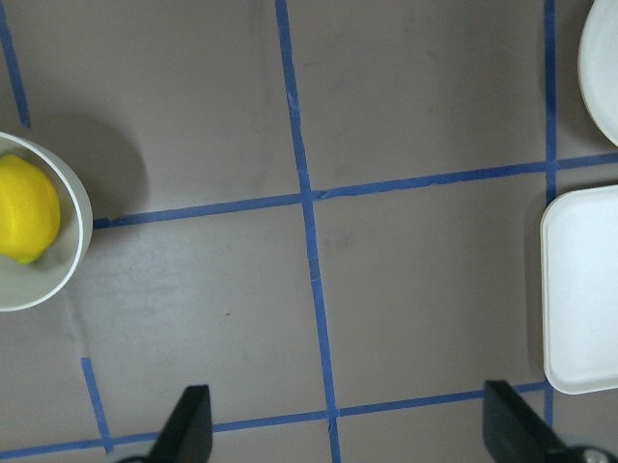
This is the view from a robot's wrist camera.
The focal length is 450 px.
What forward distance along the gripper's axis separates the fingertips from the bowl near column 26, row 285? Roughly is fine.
about 0.24m

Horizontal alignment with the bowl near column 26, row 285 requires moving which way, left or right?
left

